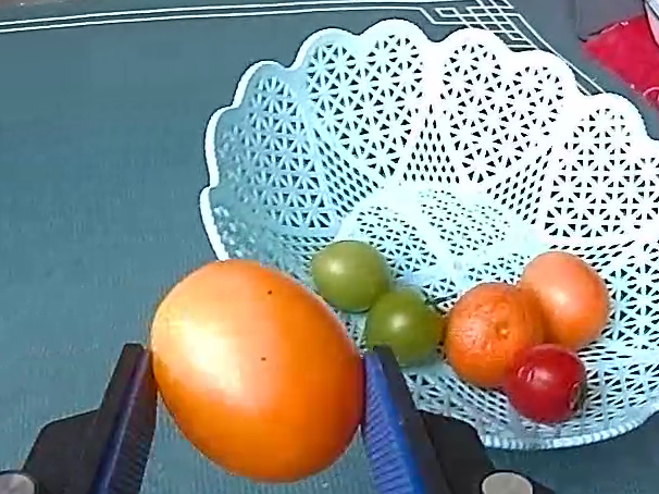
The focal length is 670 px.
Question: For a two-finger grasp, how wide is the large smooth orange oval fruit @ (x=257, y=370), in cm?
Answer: Around 4.3 cm

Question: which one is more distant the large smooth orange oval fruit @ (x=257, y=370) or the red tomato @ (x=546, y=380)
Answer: The red tomato

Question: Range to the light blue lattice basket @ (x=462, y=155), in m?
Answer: Around 0.326 m

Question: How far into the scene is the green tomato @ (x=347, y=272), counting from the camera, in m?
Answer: Around 0.252 m

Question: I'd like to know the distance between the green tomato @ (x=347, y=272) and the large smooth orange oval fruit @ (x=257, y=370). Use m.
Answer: Around 0.147 m

